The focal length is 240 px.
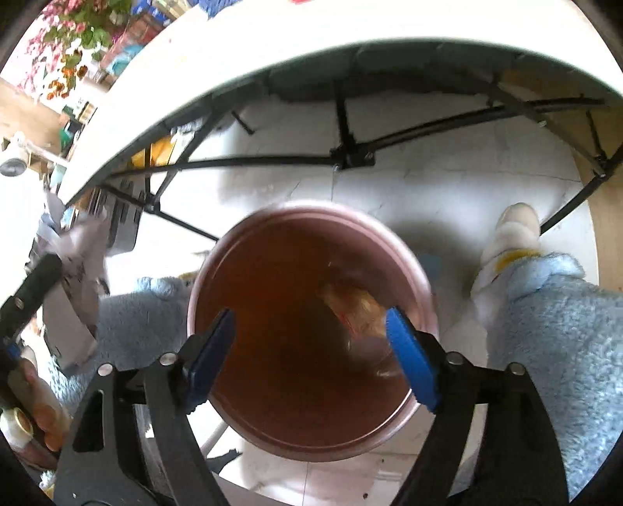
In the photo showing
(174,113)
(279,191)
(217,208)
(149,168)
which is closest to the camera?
(174,113)

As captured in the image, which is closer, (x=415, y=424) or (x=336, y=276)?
(x=336, y=276)

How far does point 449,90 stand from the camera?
0.52 m

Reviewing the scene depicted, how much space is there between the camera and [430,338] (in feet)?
0.28

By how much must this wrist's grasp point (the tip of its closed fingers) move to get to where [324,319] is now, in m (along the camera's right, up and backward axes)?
(0.019, -0.076, -0.249)

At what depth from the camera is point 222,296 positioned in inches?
10.99

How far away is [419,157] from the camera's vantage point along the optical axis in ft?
1.76

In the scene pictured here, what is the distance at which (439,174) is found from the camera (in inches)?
20.09

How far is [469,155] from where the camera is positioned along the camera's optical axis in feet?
1.60

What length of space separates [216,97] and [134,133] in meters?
0.07

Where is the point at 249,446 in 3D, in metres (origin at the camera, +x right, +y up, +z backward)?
(-0.198, -0.622, -0.552)

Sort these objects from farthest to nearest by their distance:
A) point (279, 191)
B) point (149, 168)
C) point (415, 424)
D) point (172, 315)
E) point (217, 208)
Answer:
point (217, 208), point (279, 191), point (415, 424), point (172, 315), point (149, 168)

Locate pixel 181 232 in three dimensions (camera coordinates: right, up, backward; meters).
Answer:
(-0.481, 0.065, -0.793)

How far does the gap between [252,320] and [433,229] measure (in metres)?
0.42

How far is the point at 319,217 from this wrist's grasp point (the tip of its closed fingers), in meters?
0.12

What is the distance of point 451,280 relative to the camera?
45.7cm

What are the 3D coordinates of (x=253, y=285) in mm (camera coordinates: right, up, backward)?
(-78, -46, -310)

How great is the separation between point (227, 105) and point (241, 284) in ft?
0.79

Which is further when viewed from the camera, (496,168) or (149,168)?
(496,168)

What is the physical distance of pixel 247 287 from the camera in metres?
0.30

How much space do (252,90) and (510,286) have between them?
297mm

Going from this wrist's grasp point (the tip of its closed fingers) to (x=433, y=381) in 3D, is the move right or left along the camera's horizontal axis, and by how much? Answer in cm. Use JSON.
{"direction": "right", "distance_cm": 3.9}

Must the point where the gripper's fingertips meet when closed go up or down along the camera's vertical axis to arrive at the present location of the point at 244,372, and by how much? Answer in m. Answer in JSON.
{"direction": "down", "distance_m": 0.122}

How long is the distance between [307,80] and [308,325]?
36.4cm

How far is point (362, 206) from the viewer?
567 mm

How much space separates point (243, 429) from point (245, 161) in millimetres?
296

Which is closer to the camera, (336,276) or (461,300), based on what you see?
(336,276)
